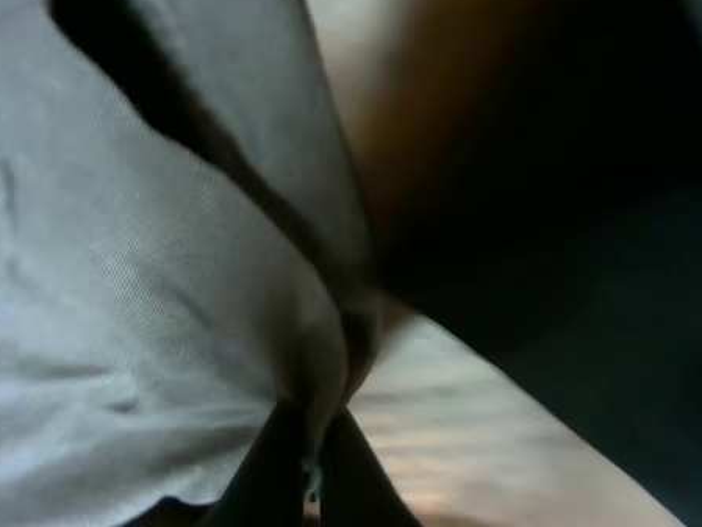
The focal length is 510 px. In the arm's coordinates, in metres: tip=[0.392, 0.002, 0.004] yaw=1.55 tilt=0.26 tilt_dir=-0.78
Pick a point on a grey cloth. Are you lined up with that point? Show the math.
Grey cloth: pixel (75, 310)
Where the gripper would land: (314, 405)
Gap right in the image: about -0.047 m
Gap up in the image: about 0.015 m
Image right, in the arm's axes = (cos(yaw), sin(yaw)) = (cos(1.55), sin(1.55)) = (0.021, 1.000)
Image up, in the arm's axes = (-sin(yaw), cos(yaw)) = (-1.000, 0.021)
Move = gap right * image right + gap up * image up = -0.047 * (0.021, 1.000) + 0.015 * (-1.000, 0.021) = (-0.016, -0.047) m
Target = tip + move = (0.392, 0.002) + (-0.016, -0.047) = (0.376, -0.045) m
Length of the move = sqrt((-0.016)^2 + (-0.047)^2) = 0.050 m
Lined up (within 0.02 m)? 0.050 >= 0.02, so no
